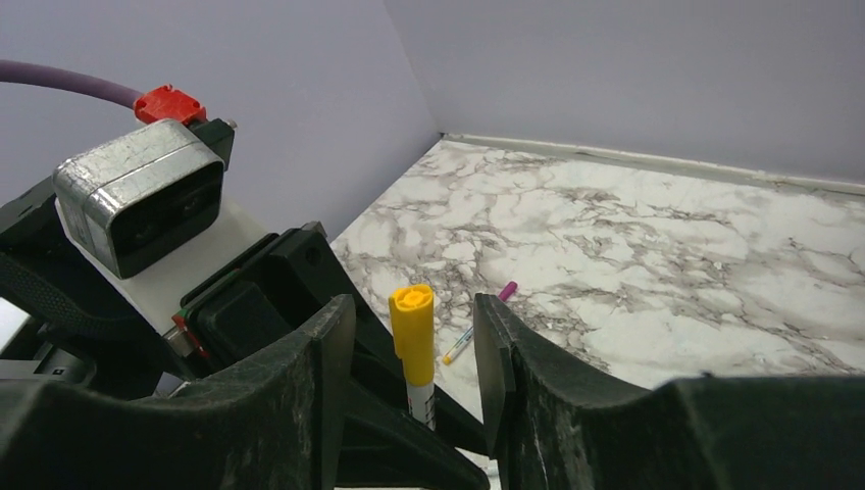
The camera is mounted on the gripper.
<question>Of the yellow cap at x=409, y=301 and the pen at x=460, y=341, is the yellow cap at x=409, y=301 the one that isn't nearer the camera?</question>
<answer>no</answer>
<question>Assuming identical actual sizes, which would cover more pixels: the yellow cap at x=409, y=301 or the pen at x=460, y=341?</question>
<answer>the yellow cap</answer>
